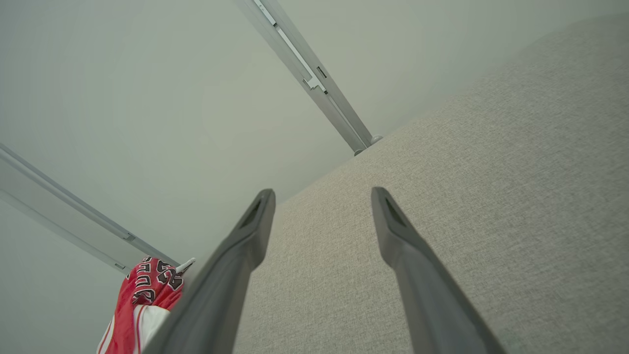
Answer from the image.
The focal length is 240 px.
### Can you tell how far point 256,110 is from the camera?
Its depth is about 708 mm.

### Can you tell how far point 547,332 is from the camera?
Its depth is about 135 mm.

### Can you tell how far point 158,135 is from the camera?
Its depth is about 769 mm.

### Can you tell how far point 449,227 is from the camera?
Its depth is about 219 mm.

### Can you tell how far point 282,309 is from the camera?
Its depth is about 282 mm.

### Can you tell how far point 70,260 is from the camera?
Its depth is about 845 mm.

